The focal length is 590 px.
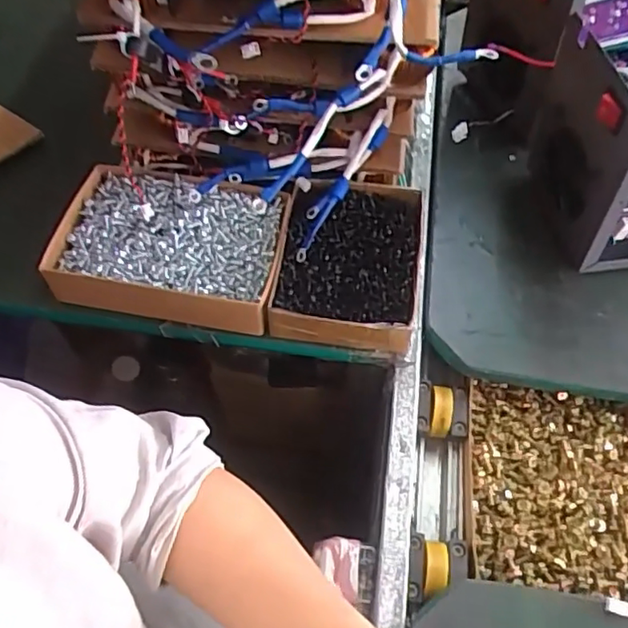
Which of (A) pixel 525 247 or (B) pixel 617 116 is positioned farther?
(A) pixel 525 247

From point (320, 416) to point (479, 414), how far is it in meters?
0.415

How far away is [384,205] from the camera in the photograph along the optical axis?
0.597 metres

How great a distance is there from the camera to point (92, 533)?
12.79 inches

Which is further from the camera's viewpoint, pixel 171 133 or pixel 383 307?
pixel 171 133

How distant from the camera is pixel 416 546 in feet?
1.584

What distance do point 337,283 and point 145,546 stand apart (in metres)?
0.291

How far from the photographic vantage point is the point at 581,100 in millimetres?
523

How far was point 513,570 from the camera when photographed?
1.584ft

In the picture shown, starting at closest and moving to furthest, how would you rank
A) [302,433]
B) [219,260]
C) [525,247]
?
[219,260]
[525,247]
[302,433]

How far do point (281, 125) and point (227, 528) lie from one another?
39.5 cm

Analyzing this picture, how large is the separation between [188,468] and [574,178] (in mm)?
437

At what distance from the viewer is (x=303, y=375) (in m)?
0.920

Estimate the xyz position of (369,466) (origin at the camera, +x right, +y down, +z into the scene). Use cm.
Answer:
(9.1, 25.1, 96.3)

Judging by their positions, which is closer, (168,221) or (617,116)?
(617,116)

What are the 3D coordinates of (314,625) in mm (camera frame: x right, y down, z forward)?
(0, 176, 330)

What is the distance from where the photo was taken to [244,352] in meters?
0.934

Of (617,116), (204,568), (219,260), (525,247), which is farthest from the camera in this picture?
(525,247)

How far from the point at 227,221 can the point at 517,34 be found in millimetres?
377

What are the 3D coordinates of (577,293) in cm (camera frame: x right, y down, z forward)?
(25.8, -2.0, 57.5)

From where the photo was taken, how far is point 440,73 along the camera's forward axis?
764 mm

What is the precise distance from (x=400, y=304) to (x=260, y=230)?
15.8 centimetres

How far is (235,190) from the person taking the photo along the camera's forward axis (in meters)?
0.592
